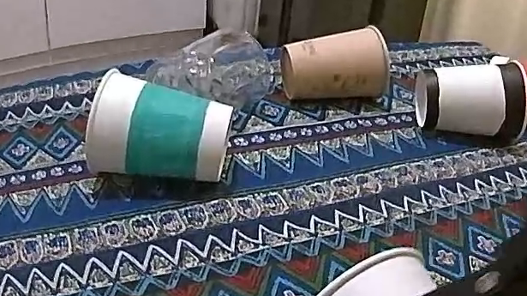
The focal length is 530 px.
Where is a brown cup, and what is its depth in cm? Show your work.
Pixel: (349, 63)
Edges: (280, 65), (389, 60)
Span in pixels = sqrt((389 - 280)**2 + (65 - 60)**2) = 109 px
Physical span ~ 9.8 cm
Distance from the camera = focal length * physical span / span in pixels = 530 * 9.8 / 109 = 47.7 cm
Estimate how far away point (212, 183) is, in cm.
37.2
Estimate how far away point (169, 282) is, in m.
0.295
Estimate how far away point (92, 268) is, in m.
0.292
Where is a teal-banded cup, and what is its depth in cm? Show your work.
Pixel: (144, 129)
Edges: (152, 175), (164, 86)
Span in pixels = sqrt((164 - 152)**2 + (175 - 86)**2) = 90 px
Physical span ~ 6.0 cm
Distance from the camera = focal length * physical span / span in pixels = 530 * 6.0 / 90 = 35.3 cm
